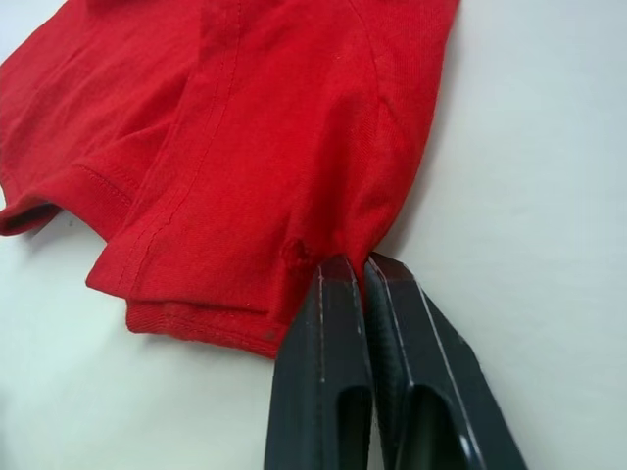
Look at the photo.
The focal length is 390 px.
Prompt: Give an estimate of the distance between point column 508, row 267 and point column 569, row 269. Use inches. Reply in plain English.
Response: Somewhere around 0.5 inches.

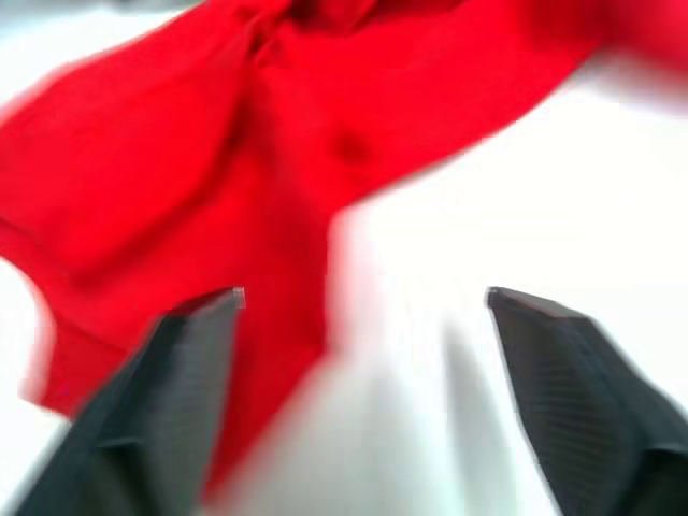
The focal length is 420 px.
Prompt: Give an estimate of the distance between point column 13, row 321 and point column 22, row 114. Use inches. Reply in plain English.
Response: Somewhere around 4.1 inches.

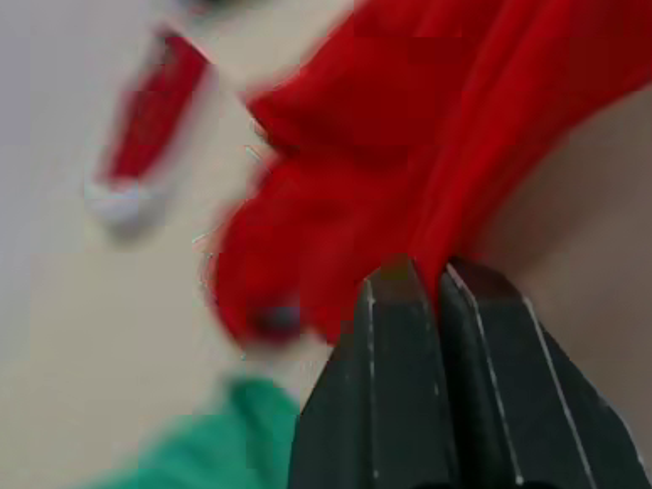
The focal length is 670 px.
Prompt: Give an estimate of the distance between point column 440, row 326 and point column 477, row 130. Use inches. Reply in plain English.
Response: Somewhere around 1.3 inches.

